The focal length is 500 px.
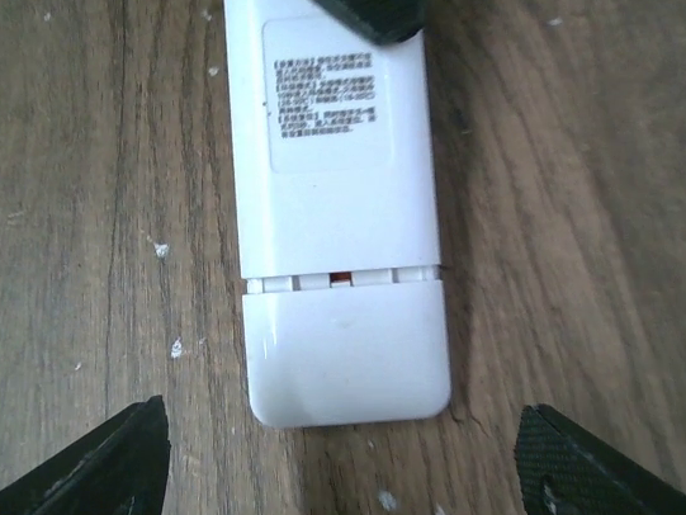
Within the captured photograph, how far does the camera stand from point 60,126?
17.4 centimetres

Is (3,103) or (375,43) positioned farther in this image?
(3,103)

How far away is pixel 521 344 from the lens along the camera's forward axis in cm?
14.5

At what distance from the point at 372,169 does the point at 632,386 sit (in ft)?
0.316

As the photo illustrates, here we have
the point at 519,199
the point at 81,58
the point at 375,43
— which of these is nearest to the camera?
the point at 375,43

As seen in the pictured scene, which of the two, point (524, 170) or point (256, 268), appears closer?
point (256, 268)

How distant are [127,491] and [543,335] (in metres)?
0.116

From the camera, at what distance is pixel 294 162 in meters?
0.129

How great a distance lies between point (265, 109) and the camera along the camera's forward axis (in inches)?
5.09

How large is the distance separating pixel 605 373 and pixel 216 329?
0.115m

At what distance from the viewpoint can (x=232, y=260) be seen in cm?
15.6

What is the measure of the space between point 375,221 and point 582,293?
70 mm

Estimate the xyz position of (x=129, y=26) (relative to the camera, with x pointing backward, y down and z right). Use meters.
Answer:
(-0.187, -0.088, -0.081)

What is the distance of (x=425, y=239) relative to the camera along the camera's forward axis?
0.131 m

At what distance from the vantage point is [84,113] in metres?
0.175

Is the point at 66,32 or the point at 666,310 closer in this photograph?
the point at 666,310

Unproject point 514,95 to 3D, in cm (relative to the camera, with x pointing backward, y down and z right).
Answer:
(-17.1, -5.6, 5.9)

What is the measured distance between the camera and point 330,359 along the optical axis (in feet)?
0.419

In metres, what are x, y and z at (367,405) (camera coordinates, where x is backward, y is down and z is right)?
(-0.128, 0.038, 0.006)

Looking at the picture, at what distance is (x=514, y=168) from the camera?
16.2 centimetres

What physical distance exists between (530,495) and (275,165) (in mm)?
93

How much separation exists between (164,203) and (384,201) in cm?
7.8

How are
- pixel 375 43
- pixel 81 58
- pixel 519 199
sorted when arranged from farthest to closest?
pixel 81 58, pixel 519 199, pixel 375 43
